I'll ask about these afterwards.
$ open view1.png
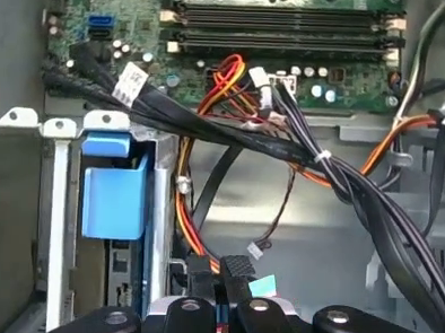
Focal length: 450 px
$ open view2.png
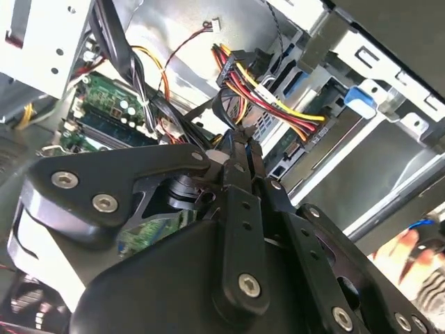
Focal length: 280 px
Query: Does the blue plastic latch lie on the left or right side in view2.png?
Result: right
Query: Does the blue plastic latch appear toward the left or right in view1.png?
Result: left
